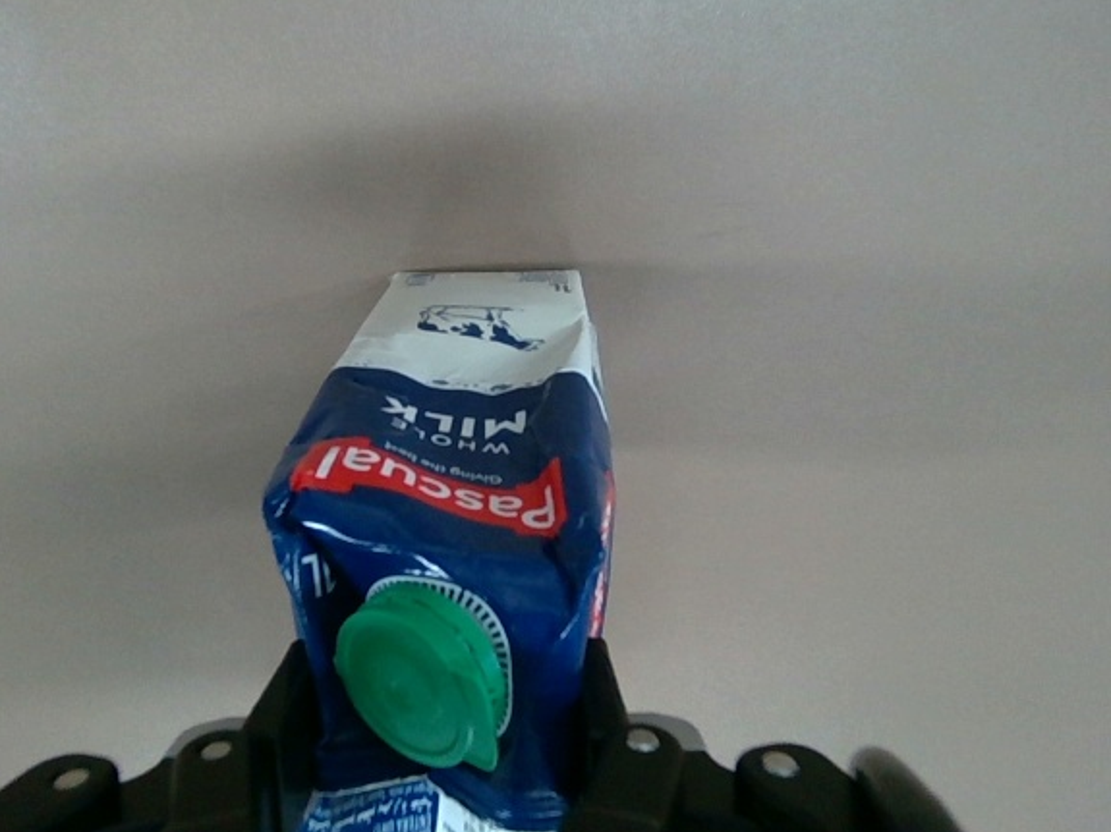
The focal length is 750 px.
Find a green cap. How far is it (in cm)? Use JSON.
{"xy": [418, 666], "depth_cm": 13.0}
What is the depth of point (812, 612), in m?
0.351
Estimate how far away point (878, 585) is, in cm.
34.1
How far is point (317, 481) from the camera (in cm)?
14.2
